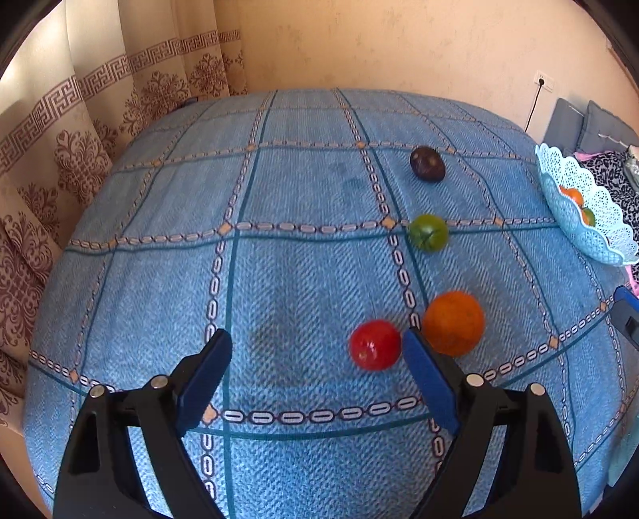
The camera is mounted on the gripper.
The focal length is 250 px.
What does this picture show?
It shows your two-fingered gripper reaching over a denim-patterned cloth with a few small, colourful round fruits or vegetables on it, beside a perforated basket.
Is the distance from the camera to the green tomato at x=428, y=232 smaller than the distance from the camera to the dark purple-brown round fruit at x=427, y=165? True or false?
true
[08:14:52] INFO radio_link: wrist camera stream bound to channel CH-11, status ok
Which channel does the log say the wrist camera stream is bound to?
Channel CH-11
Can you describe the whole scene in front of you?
Your gripper is open over a surface covered with a blue denim-patterned cloth, where four small round items in red, orange, green and dark purple-brown are spread out. A pale blue perforated basket with more round items sits at the right edge. Behind are a patterned curtain, a plain cream-coloured wall with a socket, and some grey cushions.
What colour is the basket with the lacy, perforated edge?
The basket is pale blue.
